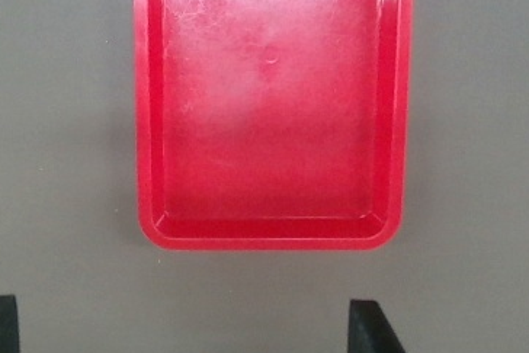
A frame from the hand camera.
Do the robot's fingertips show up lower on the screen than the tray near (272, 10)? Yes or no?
Yes.

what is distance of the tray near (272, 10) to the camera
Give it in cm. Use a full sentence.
In this image, the depth of the tray near (272, 10) is roughly 56.2 centimetres.

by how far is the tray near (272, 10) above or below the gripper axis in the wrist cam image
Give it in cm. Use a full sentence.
In the gripper frame, the vertical correction needed to align with the tray near (272, 10) is 10.8 centimetres up.

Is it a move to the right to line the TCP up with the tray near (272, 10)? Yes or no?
Yes.

